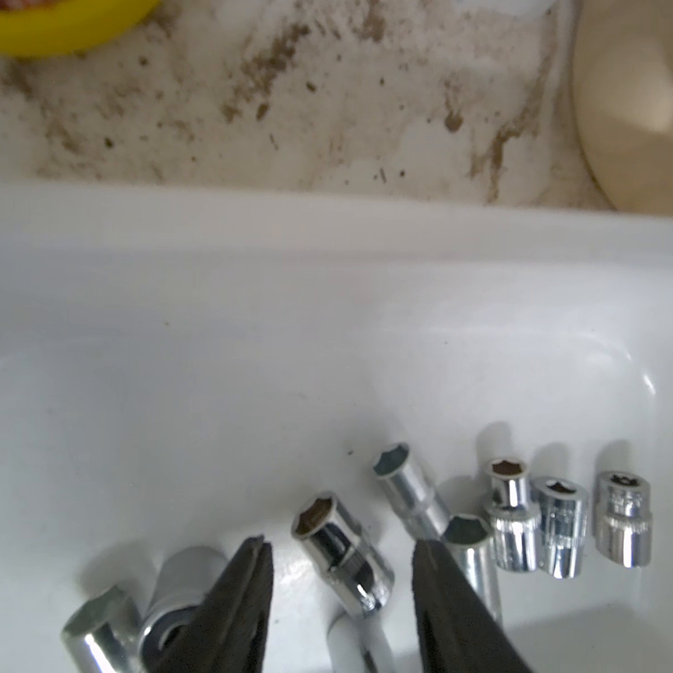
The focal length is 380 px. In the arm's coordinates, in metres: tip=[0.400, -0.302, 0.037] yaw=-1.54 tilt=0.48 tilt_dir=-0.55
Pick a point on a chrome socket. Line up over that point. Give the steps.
Chrome socket: at (342, 557)
Spot straight below the gripper: (333, 538)
Gap right in the image ≈ 0.002 m
Gap up in the image ≈ -0.005 m
Image right, in the arm's axes = (cos(yaw), sin(yaw)) = (cos(-1.54), sin(-1.54)) = (0.031, -1.000)
Image up, in the arm's axes = (-sin(yaw), cos(yaw)) = (1.000, 0.031)
Move = gap right × image right + gap up × image up = 0.002 × (0.031, -1.000) + (-0.005) × (1.000, 0.031) = (-0.005, -0.002) m
New position = tip + move = (0.400, -0.302) + (-0.005, -0.002) = (0.395, -0.304) m
Length of the move = √((-0.005)² + (-0.002)²) = 0.005 m
Already lined up (within 0.02 m)? 0.005 < 0.02, so yes
